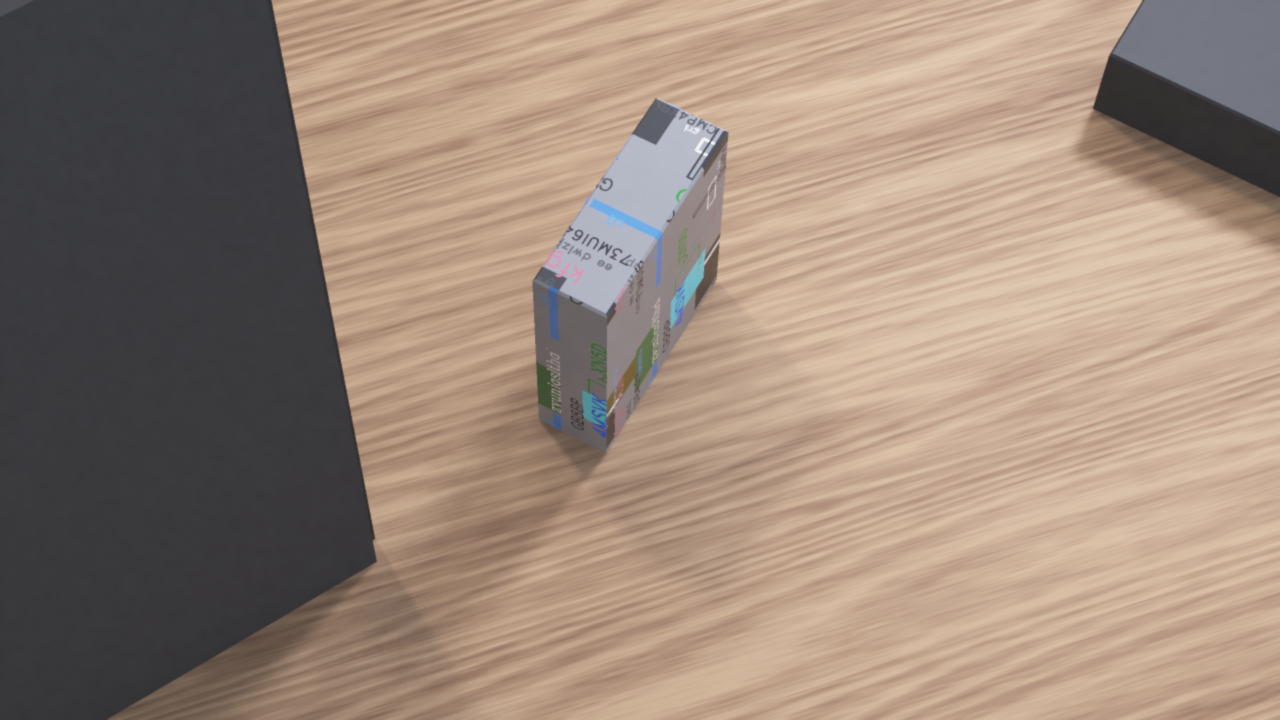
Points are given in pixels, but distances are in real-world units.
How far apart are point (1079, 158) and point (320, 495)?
0.959 feet

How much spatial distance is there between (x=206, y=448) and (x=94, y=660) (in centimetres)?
9.4

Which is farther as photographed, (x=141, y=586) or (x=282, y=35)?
(x=282, y=35)

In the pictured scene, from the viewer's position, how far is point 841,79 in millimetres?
850

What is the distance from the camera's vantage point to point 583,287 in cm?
70.7

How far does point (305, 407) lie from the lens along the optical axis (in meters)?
0.658

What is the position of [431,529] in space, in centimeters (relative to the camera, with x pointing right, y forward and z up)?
(-6.4, 76.7, -5.2)

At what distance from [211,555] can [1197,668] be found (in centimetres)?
29.5

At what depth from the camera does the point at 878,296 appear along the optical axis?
31.84 inches

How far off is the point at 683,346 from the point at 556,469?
0.196ft

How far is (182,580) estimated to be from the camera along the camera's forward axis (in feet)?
2.277

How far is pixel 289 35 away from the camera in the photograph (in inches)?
33.67

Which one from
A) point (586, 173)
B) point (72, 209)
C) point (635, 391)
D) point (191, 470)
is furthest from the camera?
point (586, 173)

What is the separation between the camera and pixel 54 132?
50.4 cm

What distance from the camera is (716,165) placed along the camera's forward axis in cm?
74.0

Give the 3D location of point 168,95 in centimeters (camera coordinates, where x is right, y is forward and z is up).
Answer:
(-9.8, 51.7, 5.5)

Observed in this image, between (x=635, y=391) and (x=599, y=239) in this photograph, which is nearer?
(x=599, y=239)

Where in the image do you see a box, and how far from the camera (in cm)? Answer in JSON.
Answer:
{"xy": [629, 274], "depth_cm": 71.0}
